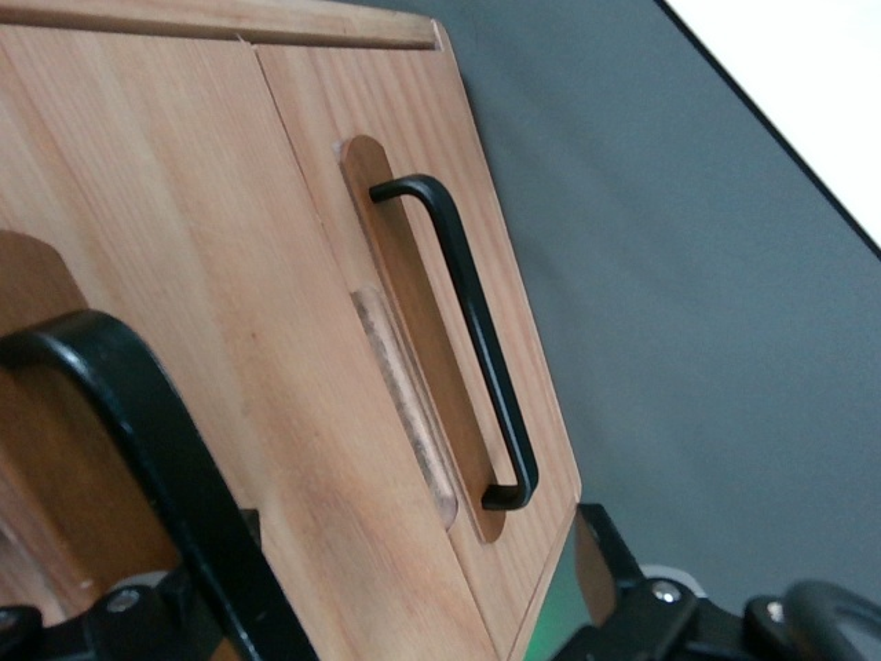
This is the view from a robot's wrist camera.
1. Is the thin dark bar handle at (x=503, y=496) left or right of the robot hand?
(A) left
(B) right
B
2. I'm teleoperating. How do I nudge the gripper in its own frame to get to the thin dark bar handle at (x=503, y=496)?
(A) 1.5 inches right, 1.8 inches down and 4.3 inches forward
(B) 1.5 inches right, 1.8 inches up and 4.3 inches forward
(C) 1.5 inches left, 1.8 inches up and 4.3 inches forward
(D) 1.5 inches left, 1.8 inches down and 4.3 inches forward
A
